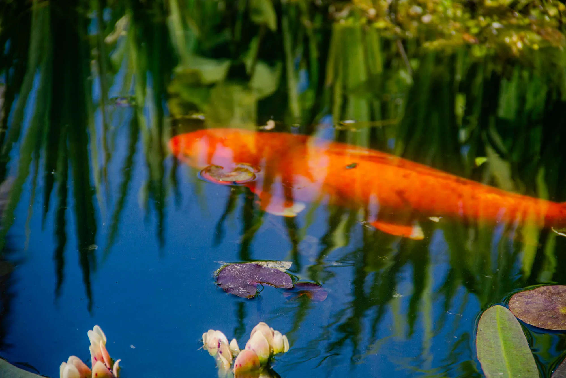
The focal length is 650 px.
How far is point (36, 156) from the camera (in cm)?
79.1
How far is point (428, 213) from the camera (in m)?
0.72
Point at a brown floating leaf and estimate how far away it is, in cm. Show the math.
Location: (250, 278)
Edges: (216, 280), (290, 277)
Size in the image = sqrt((290 - 216)^2 + (280 - 277)^2) = 74 px
Actual size: about 6.9 cm
Distance from the camera = focal length * actual size / size in the image = 650 * 6.9 / 74 = 60.6 cm
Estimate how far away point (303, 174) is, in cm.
79.6
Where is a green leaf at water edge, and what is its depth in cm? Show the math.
Location: (503, 345)
Edges: (486, 310), (519, 377)
Size in the image = sqrt((519 - 486)^2 + (377 - 310)^2) = 75 px
Actual size: about 6.3 cm
Distance from the camera = focal length * actual size / size in the image = 650 * 6.3 / 75 = 54.6 cm
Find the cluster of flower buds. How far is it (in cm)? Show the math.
Location: (252, 349)
Edges: (205, 349), (287, 344)
Size in the image = sqrt((287 - 205)^2 + (349 - 344)^2) = 82 px
Actual size: about 6.8 cm
Distance from the camera = focal length * actual size / size in the image = 650 * 6.8 / 82 = 53.9 cm
